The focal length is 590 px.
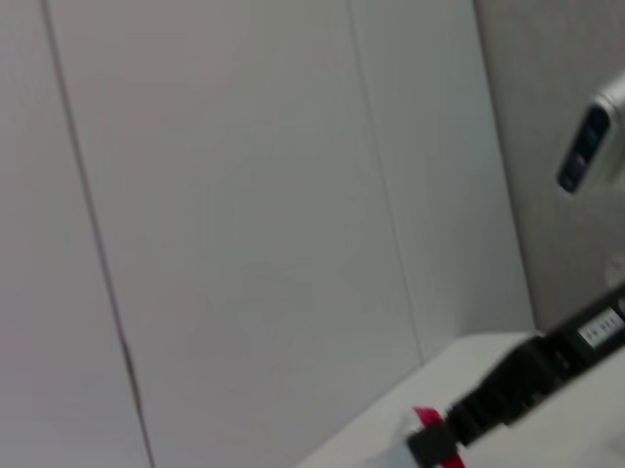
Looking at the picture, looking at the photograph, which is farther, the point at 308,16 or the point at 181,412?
the point at 308,16

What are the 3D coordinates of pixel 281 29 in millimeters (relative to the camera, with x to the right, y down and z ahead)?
(-20, -174, 501)

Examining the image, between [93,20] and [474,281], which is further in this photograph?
[474,281]

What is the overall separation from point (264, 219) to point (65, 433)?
0.21 metres

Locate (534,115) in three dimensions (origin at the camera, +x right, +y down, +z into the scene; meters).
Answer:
(0.251, -0.133, 0.659)

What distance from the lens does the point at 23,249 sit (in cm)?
34.1

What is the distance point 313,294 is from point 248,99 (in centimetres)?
17.1

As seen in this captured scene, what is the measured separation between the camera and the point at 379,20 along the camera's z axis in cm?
59.1

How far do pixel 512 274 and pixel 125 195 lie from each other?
511 millimetres

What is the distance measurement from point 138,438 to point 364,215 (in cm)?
28.2

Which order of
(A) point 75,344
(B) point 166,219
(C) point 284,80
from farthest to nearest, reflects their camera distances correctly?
(C) point 284,80 > (B) point 166,219 > (A) point 75,344

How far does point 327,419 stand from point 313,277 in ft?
0.40

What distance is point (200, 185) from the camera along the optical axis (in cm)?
43.7

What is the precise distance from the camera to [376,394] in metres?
0.55

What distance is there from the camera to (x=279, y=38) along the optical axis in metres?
0.50

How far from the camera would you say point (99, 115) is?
15.12 inches

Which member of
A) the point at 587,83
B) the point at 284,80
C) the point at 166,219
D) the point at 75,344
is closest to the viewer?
the point at 75,344

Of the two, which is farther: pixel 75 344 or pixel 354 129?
pixel 354 129

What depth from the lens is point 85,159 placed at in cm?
37.4

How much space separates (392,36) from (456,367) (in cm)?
33.4

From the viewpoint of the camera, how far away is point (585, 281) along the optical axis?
665 mm

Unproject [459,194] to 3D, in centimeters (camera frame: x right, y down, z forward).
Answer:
(17.2, -4.7, 66.7)

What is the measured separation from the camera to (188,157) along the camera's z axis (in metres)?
0.43
